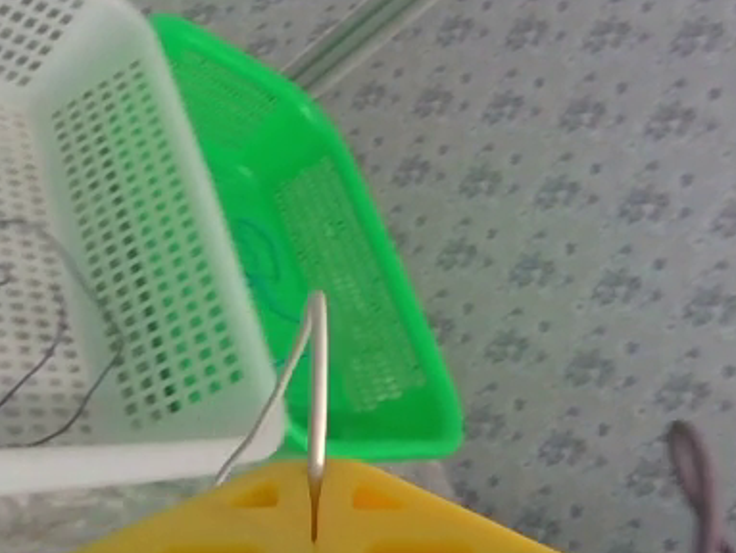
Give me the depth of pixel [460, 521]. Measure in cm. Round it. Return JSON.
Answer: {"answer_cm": 8}
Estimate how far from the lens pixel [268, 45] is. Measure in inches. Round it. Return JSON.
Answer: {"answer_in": 35}
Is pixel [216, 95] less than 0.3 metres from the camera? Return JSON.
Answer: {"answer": false}
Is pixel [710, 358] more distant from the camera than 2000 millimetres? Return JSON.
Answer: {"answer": false}
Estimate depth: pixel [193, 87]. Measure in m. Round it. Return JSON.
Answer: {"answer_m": 0.64}
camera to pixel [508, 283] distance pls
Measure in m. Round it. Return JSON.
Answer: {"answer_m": 0.83}
